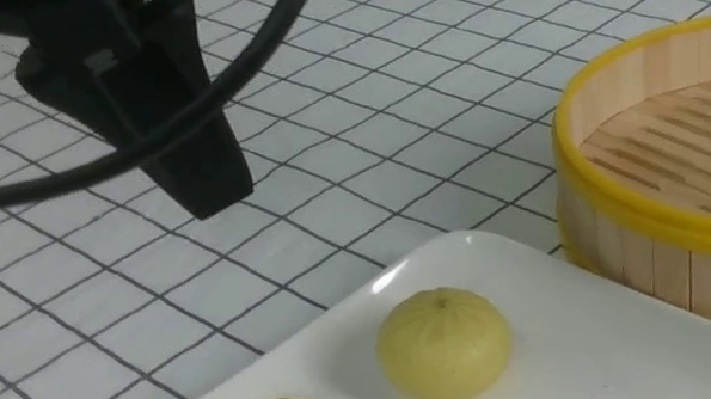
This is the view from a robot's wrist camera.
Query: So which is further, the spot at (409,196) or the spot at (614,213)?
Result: the spot at (409,196)
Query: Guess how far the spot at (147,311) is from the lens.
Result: about 619 millimetres
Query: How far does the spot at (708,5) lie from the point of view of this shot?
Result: about 844 millimetres
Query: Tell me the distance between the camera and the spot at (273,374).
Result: about 503 millimetres
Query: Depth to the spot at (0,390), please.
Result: about 578 millimetres
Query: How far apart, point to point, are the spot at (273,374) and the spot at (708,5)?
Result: about 521 millimetres
